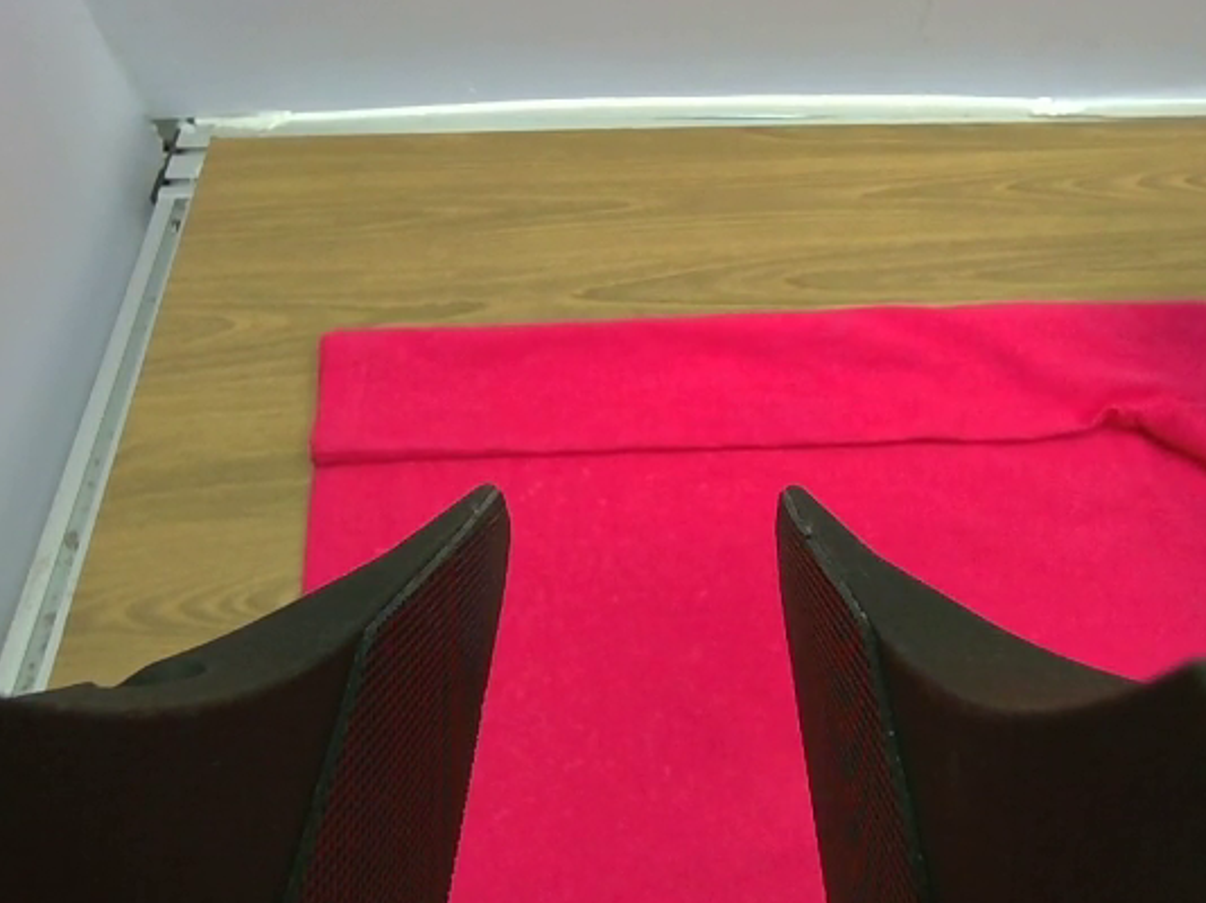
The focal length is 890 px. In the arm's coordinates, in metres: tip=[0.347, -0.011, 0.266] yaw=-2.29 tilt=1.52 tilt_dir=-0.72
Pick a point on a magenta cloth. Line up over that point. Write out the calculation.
Magenta cloth: pixel (1098, 475)
Spot straight below the gripper: (628, 822)
Error right in the image ~ 0.234 m
Error up in the image ~ 0.164 m
Image right, in the arm's axes = (cos(yaw), sin(yaw)) = (cos(-2.29), sin(-2.29)) = (-0.659, -0.752)
Image up, in the arm's axes = (-sin(yaw), cos(yaw)) = (0.752, -0.659)
Move = error right * image right + error up * image up = 0.234 * (-0.659, -0.752) + 0.164 * (0.752, -0.659) = (-0.031, -0.284) m
Target = tip + move = (0.347, -0.011) + (-0.031, -0.284) = (0.316, -0.295) m
Distance to move = sqrt((-0.031)**2 + (-0.284)**2) = 0.286 m
Lined up before the move (within 0.02 m)? 0.286 >= 0.02, so no
